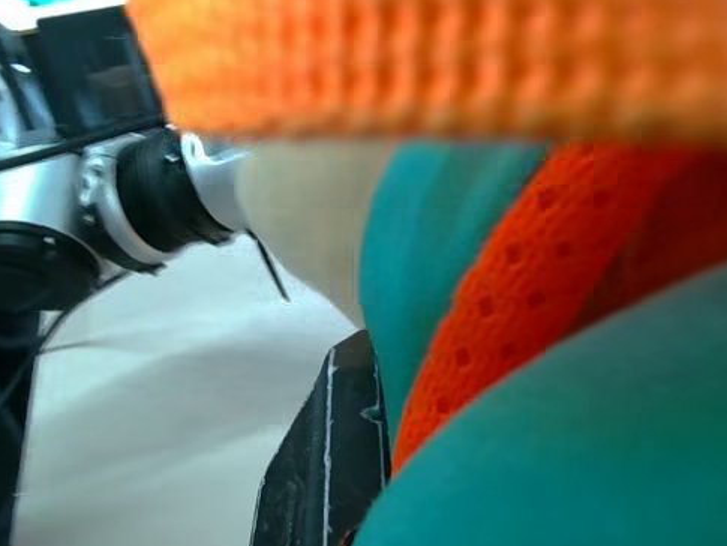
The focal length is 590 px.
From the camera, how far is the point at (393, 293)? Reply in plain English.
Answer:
The point at (393, 293) lies at roughly 6.7 centimeters from the camera.
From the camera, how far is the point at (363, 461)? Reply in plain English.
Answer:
The point at (363, 461) lies at roughly 6.5 centimeters from the camera.
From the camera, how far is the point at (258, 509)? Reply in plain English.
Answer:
The point at (258, 509) lies at roughly 6.7 centimeters from the camera.
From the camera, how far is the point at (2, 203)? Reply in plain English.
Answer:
The point at (2, 203) lies at roughly 27.0 centimeters from the camera.
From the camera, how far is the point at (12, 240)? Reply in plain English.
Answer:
The point at (12, 240) lies at roughly 26.8 centimeters from the camera.
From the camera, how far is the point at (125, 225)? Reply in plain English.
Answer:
The point at (125, 225) lies at roughly 27.9 centimeters from the camera.
